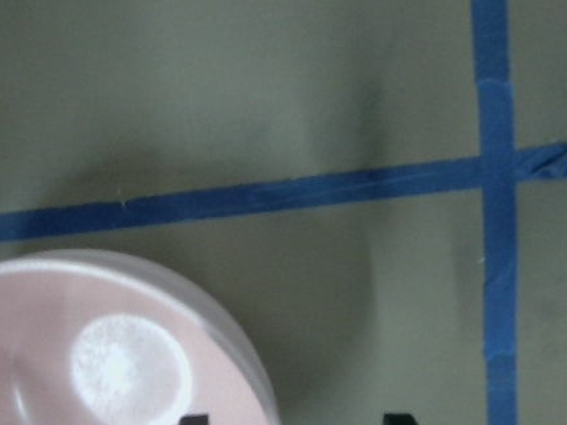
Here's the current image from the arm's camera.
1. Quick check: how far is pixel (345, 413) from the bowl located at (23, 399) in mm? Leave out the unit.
111
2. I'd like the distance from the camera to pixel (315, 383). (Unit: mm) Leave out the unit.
210
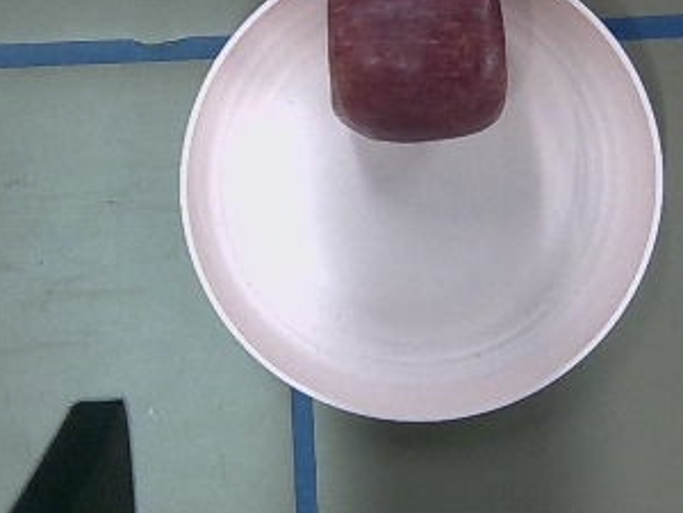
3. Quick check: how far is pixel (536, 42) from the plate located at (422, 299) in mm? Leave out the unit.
121
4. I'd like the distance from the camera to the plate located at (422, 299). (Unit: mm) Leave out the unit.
466
